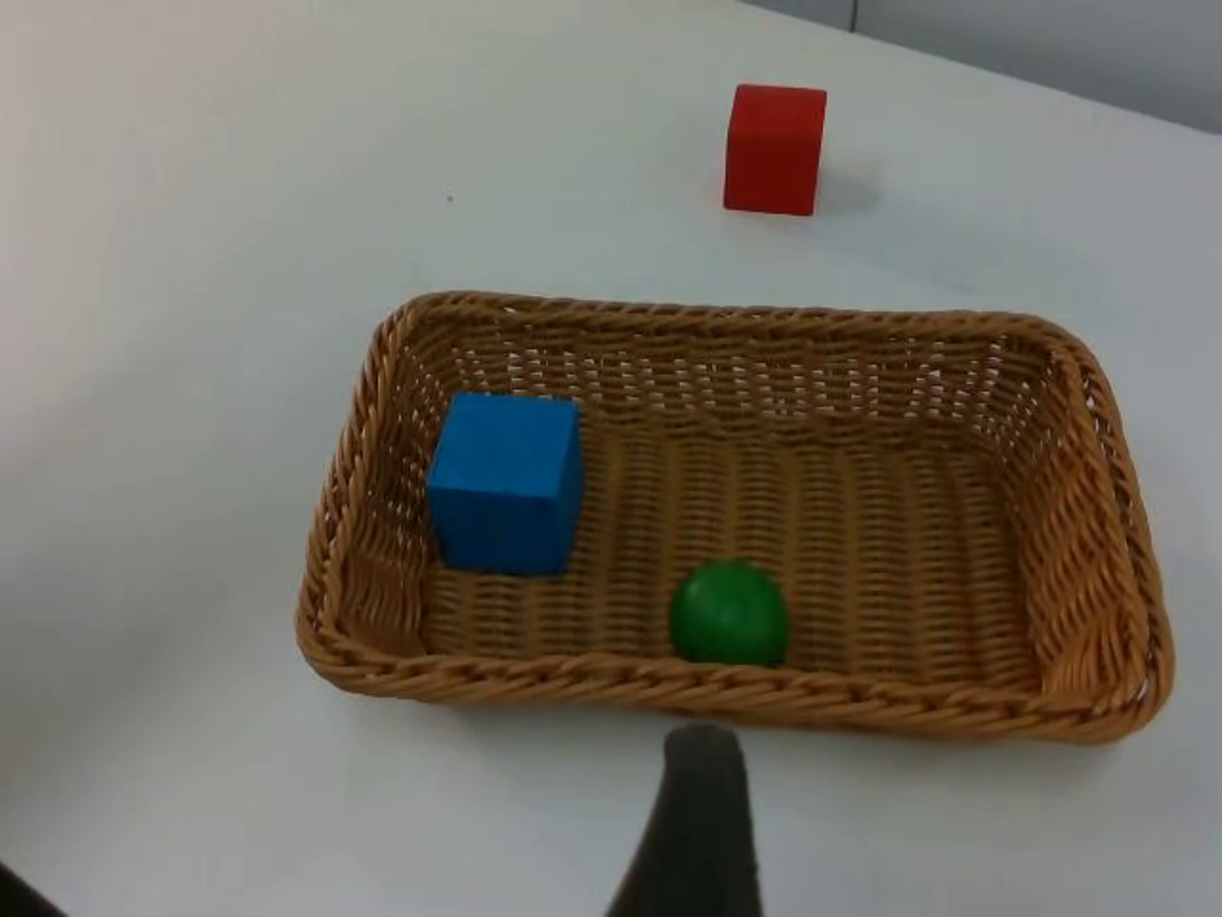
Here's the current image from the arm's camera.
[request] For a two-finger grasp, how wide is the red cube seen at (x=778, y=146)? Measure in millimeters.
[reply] I'd say 48 millimeters.
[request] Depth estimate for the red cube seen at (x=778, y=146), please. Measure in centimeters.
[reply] Close to 61 centimeters.
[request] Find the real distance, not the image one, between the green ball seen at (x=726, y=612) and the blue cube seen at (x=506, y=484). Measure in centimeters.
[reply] My estimate is 9 centimeters.
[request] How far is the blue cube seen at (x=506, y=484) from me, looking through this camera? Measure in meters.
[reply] Roughly 0.43 meters from the viewpoint.
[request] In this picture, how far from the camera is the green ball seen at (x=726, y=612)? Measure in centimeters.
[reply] The depth is 41 centimeters.
